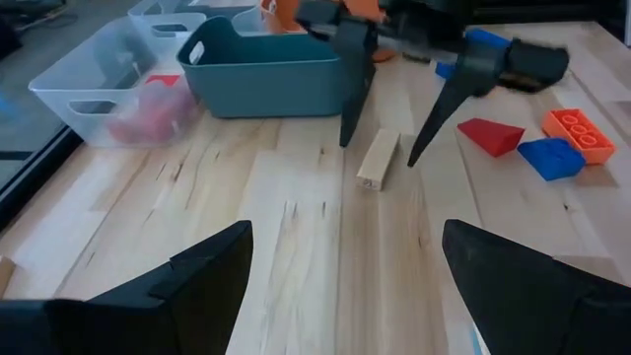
1. If this photo were rotated 90 degrees clockwise, would the red block near 496,136 be below or above the pale tan wooden block near 378,158?
Below.
2. If I drag the pale tan wooden block near 378,158 straight toward the red block near 496,136, which way does it move in the image, left or right?
Right.
